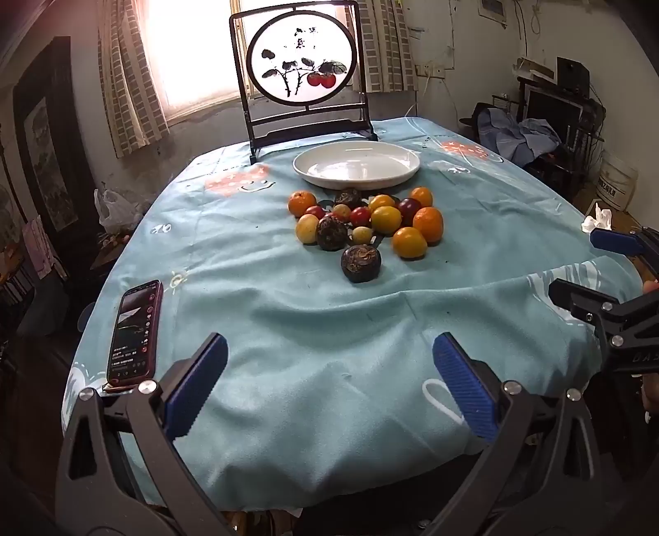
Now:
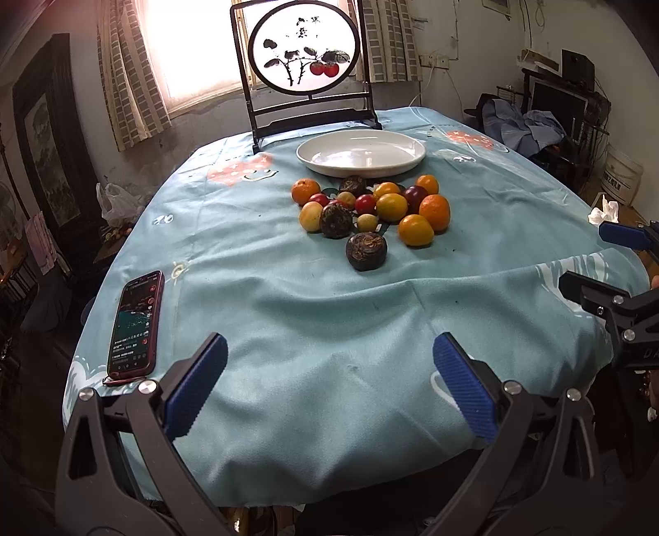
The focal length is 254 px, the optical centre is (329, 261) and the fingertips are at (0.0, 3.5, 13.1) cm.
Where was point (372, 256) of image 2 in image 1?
[366, 268]
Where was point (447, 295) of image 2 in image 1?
[438, 306]
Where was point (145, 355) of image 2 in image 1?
[145, 362]
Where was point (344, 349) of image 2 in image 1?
[339, 359]
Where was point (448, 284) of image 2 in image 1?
[440, 295]
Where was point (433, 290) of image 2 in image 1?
[426, 301]
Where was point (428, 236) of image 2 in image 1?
[422, 248]
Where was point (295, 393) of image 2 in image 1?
[291, 401]
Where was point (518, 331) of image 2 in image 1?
[509, 340]
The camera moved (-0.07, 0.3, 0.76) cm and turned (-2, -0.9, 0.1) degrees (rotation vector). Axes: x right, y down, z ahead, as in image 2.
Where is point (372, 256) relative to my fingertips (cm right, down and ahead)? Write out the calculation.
Match in image 1: (366, 268)
Lens distortion: small
Corrected for the turn = (366, 268) rotated by (2, 0.9, -0.1) degrees = (370, 259)
Shift in y = 259 - 256 = 3 px, too small to triangulate
Estimated depth ~ 26.0 cm
Right of the camera = (x - centre x) * depth / focal length = (372 - 329) * 26.0 / 254 = 4.4 cm
Down from the camera = (y - centre y) * depth / focal length = (256 - 261) * 26.0 / 254 = -0.5 cm
Offset = (right, down, depth) - fingertips = (4.4, -0.5, 26.0) - (0.0, 3.5, 13.1) = (4.4, -4.0, 12.9) cm
If I closed now, would that point be between the fingertips? no
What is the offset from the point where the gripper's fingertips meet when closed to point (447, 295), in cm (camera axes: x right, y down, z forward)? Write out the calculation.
Match in image 1: (438, 306)
Lens distortion: small
Corrected for the turn = (438, 306) rotated by (2, 0.9, -0.1) degrees = (442, 297)
Shift in x = 442 - 447 = -5 px, too small to triangulate
Estimated depth ~ 20.5 cm
Right of the camera ~ 10.4 cm
Down from the camera ~ 3.0 cm
Offset = (right, down, depth) - fingertips = (10.4, 3.0, 20.5) - (0.0, 3.5, 13.1) = (10.4, -0.5, 7.4) cm
If I closed now, would that point be between the fingertips? no
